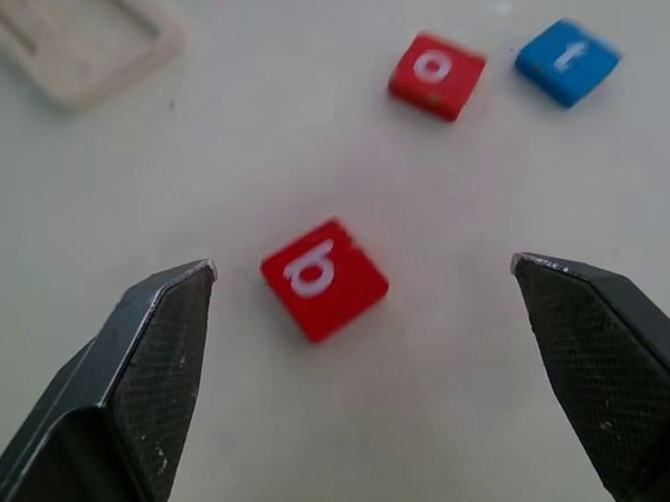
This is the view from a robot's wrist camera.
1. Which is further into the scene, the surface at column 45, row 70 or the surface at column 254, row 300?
the surface at column 45, row 70
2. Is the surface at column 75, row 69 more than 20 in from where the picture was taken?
no
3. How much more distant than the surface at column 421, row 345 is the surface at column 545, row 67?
1.6 in
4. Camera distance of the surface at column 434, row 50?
7.0 in
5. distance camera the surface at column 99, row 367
2.4 in
